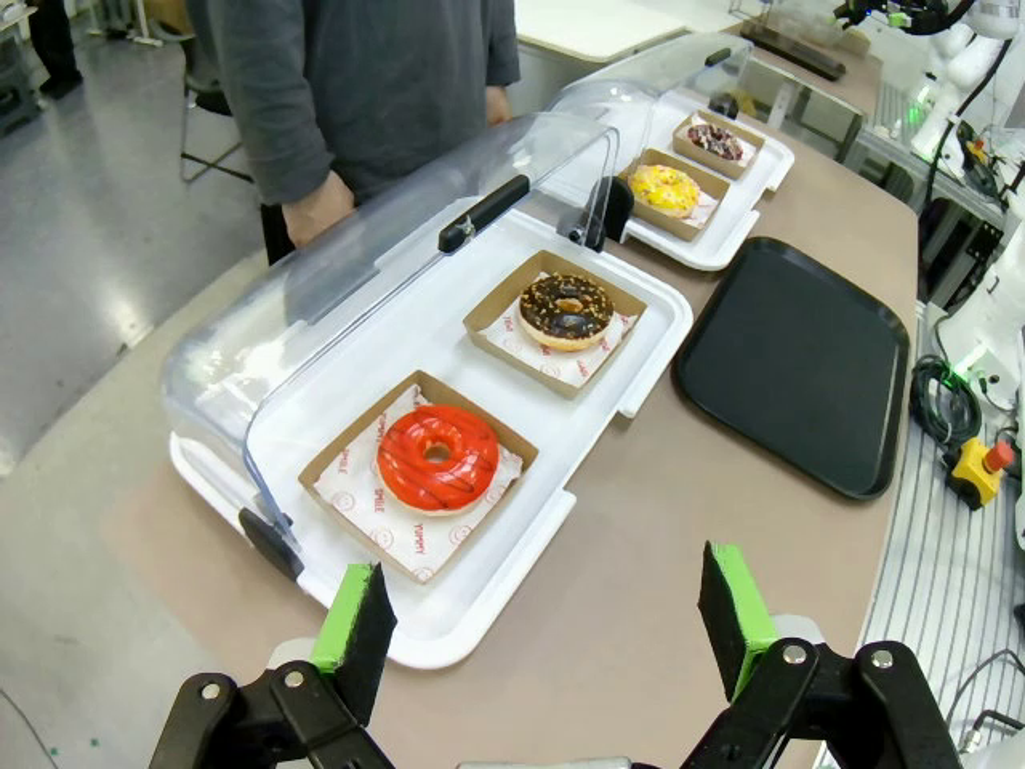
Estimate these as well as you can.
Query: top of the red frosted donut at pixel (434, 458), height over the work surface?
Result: 1.8 inches
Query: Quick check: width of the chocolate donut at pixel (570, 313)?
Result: 3.5 inches
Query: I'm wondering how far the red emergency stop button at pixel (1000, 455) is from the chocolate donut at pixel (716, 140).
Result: 25.5 inches
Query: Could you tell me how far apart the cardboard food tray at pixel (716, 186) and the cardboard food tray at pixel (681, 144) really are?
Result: 4.2 inches
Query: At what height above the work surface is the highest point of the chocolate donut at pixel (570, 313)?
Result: 1.3 inches
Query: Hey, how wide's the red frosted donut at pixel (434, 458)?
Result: 3.5 inches
